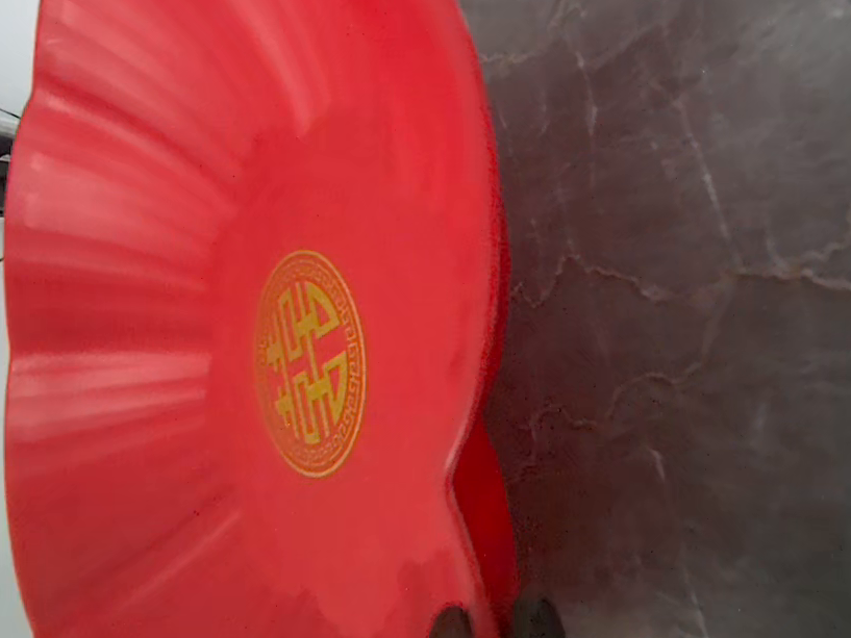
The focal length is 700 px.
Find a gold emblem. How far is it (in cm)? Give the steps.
Location: (307, 316)
Edge pixels: (310, 251), (310, 476)
Span in the image = 476 - 251 = 225 px
Actual span ≈ 5.8 cm
Distance = focal length * actual span / span in the image = 700 * 5.8 / 225 = 18.0 cm
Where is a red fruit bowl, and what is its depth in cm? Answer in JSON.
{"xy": [258, 226], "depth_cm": 20.0}
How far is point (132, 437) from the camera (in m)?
0.24
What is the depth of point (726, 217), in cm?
11.1
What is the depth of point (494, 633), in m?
0.08
